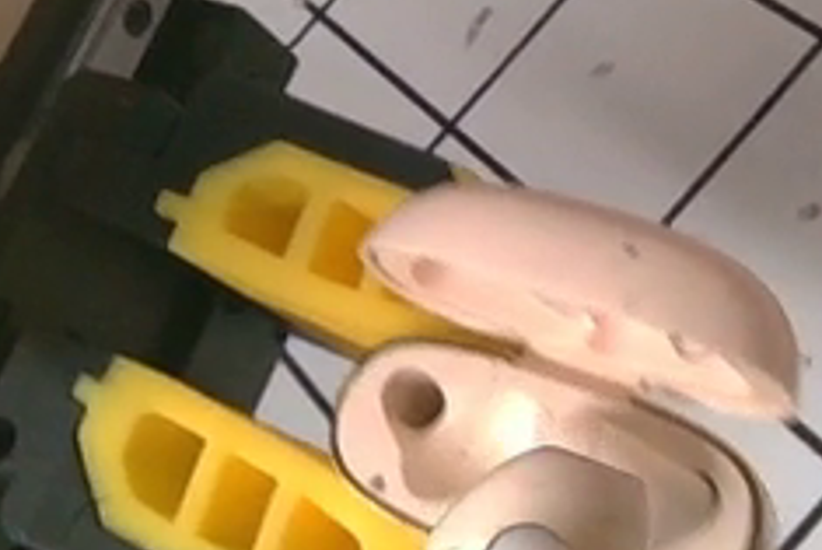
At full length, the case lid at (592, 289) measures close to 5 cm.
